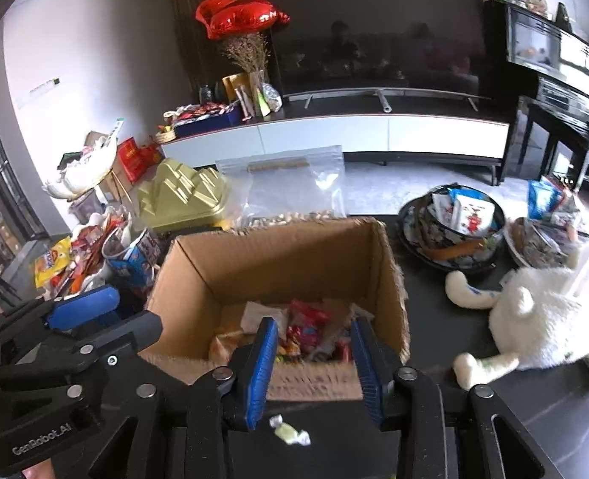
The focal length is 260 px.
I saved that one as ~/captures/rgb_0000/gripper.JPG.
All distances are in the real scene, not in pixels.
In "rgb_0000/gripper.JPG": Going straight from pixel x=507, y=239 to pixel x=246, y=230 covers 43.9cm.
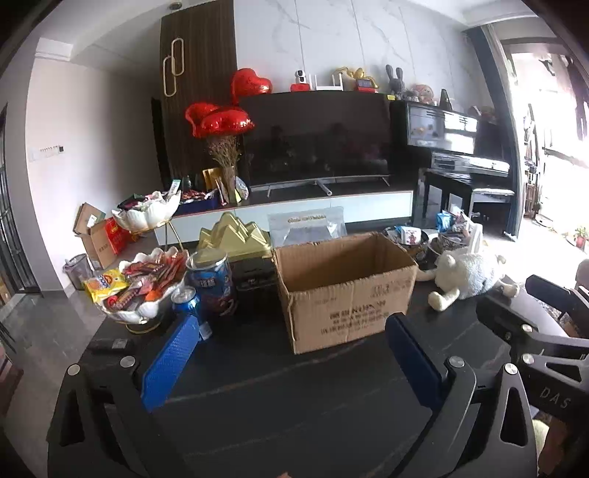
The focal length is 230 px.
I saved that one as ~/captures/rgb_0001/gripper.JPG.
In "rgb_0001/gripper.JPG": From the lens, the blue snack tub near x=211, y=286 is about 44.6cm away.
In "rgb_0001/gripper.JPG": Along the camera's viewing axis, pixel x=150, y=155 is 285.2cm out.
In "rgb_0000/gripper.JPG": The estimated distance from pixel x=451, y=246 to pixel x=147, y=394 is 39.0cm.
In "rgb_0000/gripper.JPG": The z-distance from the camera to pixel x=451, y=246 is 33.4cm.
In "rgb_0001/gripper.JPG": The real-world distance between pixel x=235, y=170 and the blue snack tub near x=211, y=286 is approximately 135.1cm.
